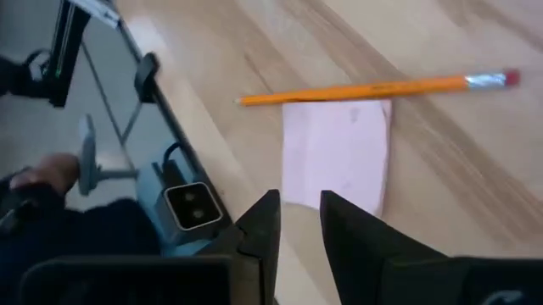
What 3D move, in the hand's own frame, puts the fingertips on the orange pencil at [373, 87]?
2.0 inches right, 1.4 inches up and 2.9 inches forward

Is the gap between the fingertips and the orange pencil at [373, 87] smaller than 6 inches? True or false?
True

